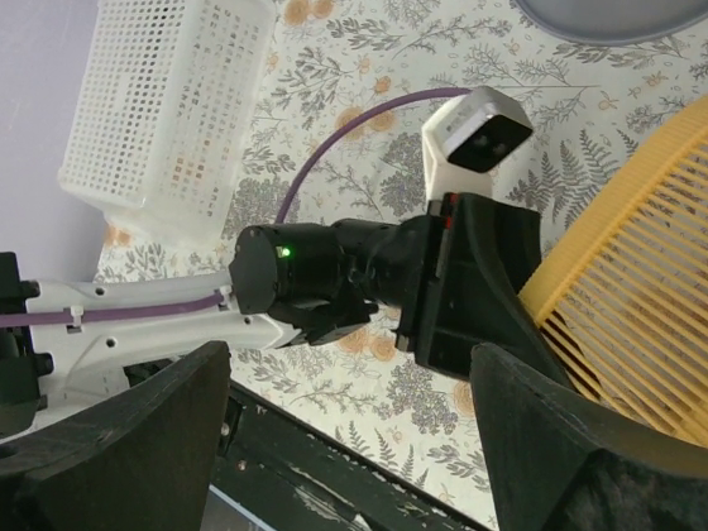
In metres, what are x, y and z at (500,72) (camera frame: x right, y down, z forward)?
(0.144, -0.190, 0.546)

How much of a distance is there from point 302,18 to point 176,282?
1.483 feet

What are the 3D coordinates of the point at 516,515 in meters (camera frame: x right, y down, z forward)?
(0.033, 0.050, 0.108)

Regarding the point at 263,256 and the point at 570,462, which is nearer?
the point at 570,462

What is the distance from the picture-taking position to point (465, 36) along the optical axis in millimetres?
570

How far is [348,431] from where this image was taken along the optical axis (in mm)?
584

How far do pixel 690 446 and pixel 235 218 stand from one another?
2.181ft

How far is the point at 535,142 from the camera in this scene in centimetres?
52.0

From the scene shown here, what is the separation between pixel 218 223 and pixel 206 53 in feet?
0.68

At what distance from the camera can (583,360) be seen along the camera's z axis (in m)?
0.26

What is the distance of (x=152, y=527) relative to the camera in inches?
3.63

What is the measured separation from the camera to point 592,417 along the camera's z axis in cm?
9.0

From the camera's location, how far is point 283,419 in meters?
0.63

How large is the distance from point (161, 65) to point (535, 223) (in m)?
0.51

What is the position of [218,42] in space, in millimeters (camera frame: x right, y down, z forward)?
(-165, -271, 670)

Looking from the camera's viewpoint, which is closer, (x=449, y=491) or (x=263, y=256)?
(x=263, y=256)

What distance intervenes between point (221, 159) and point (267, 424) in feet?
1.10

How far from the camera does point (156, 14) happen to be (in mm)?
669

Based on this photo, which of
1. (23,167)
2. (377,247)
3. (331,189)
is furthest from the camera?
(23,167)

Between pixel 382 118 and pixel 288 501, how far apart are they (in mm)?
442

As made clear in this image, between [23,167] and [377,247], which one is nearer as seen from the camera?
[377,247]

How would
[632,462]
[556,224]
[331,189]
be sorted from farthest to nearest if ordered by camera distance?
[331,189] > [556,224] > [632,462]

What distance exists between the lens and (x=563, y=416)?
0.297 ft
